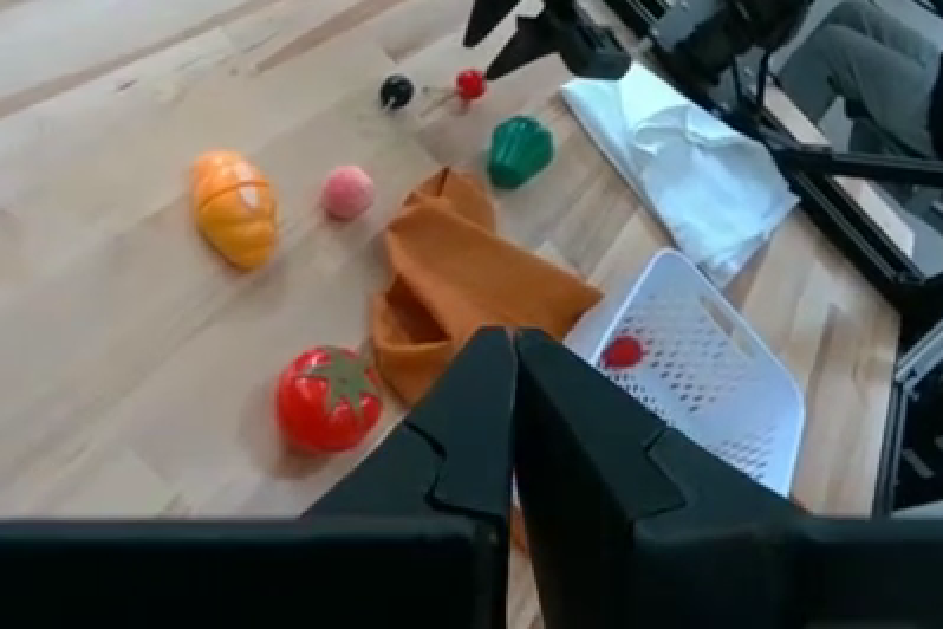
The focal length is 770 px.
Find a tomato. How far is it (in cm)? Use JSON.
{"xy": [332, 388], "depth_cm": 37.7}
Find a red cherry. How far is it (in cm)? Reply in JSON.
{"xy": [625, 358], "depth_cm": 54.5}
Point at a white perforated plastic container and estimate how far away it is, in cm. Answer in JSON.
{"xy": [714, 384], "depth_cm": 54.5}
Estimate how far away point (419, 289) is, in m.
0.456
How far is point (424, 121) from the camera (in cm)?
58.2
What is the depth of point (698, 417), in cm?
55.9
